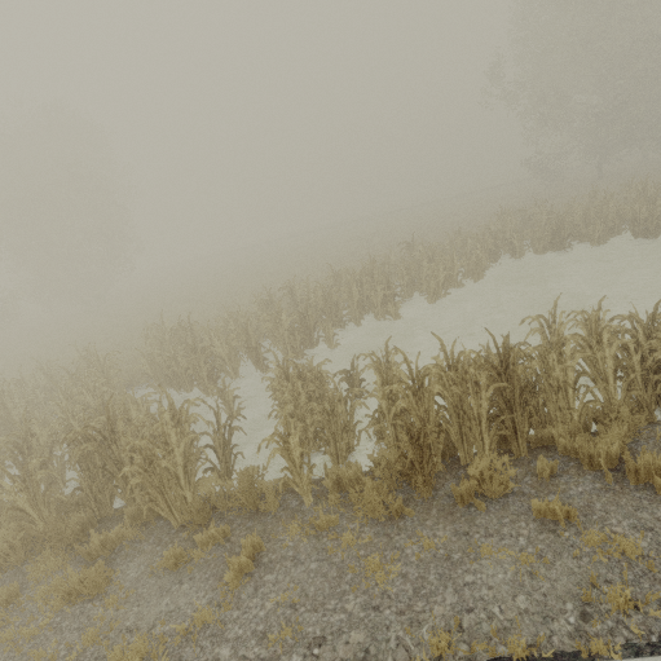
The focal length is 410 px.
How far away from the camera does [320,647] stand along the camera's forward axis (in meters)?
4.09

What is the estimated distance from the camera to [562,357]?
6380mm

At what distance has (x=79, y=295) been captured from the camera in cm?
3400

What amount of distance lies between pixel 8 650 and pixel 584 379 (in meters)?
10.7

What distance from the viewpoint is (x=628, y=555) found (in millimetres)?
4025

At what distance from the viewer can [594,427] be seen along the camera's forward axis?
7158 mm

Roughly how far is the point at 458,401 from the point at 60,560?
6.64m

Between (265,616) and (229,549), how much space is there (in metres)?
1.38

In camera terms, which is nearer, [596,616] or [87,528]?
[596,616]

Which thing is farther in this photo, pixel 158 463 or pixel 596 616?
pixel 158 463

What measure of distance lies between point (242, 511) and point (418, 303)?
39.3ft

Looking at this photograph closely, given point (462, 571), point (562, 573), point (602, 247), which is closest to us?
point (562, 573)

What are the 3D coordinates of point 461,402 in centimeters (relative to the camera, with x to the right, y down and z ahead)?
(201, 111, 615)

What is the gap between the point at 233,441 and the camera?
9.82 m

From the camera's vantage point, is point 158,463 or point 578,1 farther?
point 578,1

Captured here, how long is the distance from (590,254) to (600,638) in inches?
683

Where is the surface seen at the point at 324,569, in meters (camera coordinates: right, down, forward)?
(-0.07, 2.99, 5.01)

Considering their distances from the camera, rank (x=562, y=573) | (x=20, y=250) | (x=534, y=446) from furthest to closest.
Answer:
(x=20, y=250)
(x=534, y=446)
(x=562, y=573)

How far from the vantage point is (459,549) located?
4723mm

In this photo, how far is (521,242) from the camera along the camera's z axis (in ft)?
57.7

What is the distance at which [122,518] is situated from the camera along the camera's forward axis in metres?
7.31
